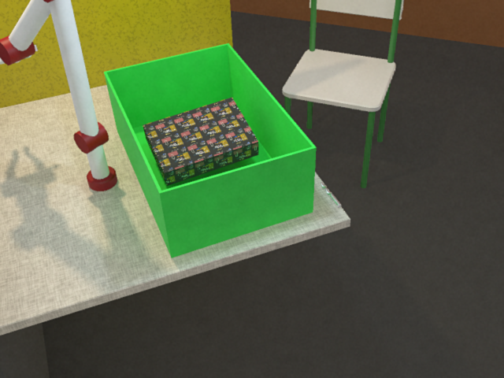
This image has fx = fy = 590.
Do you think point [111, 45] or point [186, 179] is closer to the camera?
Answer:
point [186, 179]
Find the distance between point [87, 148] and the camera.
Answer:
1.58 m
Give me the depth of point [182, 9].
Answer:
2.06 m
Can you tell if point [162, 114] is closer to the camera than the box seen at [200, 141]? True or false?
Answer:
false
What's the distance to point [146, 179] from the camera position?
Answer:
1.52 m
How far away does point [376, 197] sit from the point where this was shot?
Answer:
2.75 m
How far is point [87, 148] from the box seen at [200, 141]?
Answer:
0.30 m
Between point [376, 197] and point [162, 114], what's the distance?
Answer:
1.22 m
